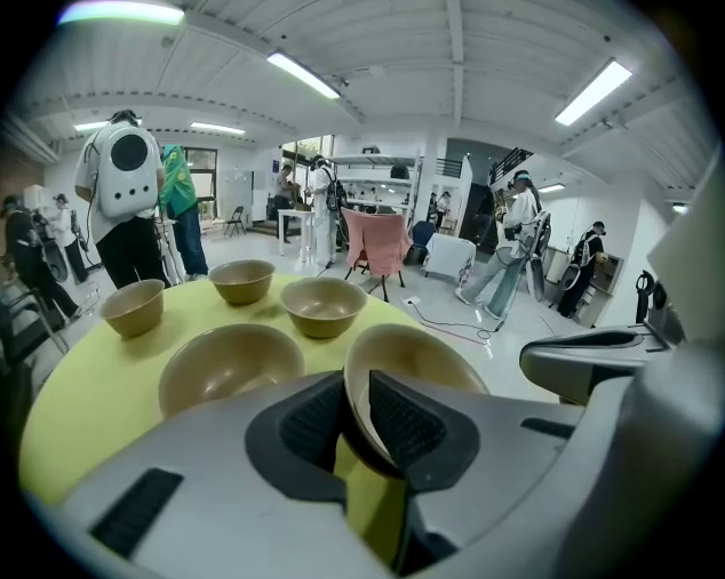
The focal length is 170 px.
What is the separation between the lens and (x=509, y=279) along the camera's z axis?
5.249 ft

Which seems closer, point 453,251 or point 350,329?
point 350,329

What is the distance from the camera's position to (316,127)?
3.087 metres

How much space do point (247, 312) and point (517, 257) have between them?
7.198ft

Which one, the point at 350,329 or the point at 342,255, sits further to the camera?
the point at 342,255

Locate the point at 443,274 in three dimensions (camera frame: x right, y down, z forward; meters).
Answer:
(1.356, -0.248, 2.766)

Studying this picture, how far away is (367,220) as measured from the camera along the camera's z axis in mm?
1425

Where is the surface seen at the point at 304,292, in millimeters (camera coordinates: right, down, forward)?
(-89, 5, 258)

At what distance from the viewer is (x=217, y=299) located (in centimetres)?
25.7

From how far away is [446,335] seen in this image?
4.689 feet

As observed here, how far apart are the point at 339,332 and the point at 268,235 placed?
15.455 ft

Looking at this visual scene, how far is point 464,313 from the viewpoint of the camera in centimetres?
177.1

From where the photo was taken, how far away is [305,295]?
0.853ft

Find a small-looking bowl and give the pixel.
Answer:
[134,306]

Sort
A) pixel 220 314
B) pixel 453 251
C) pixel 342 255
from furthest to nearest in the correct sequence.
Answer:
pixel 342 255 > pixel 453 251 > pixel 220 314

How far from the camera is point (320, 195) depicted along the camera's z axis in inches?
80.70

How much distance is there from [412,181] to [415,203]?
0.616 meters

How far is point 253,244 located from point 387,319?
153.87 inches
